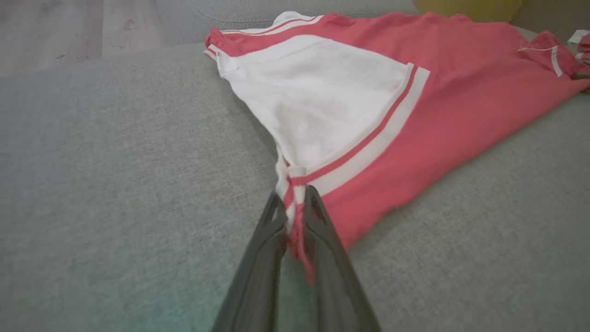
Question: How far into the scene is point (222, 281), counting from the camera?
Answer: The camera is 91 mm from point (222, 281).

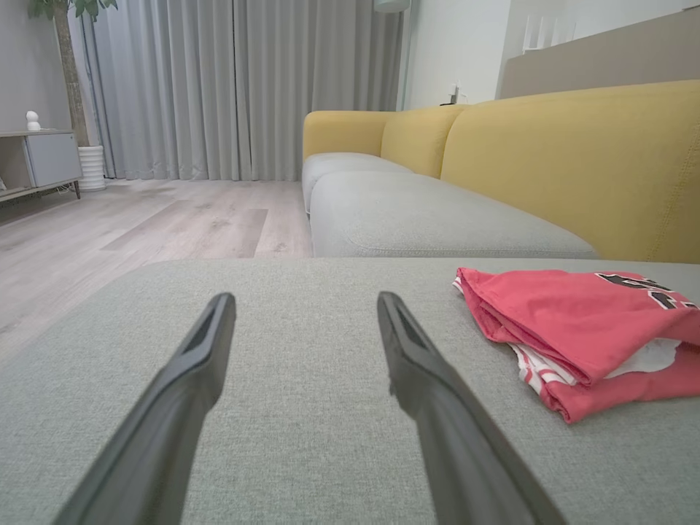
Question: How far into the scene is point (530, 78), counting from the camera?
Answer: The camera is 1642 mm from point (530, 78).

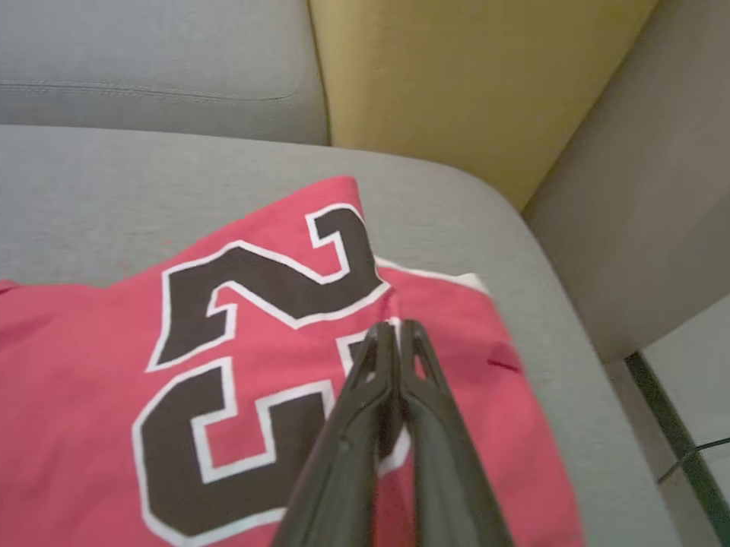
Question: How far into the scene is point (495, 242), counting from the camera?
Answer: The camera is 319 mm from point (495, 242).

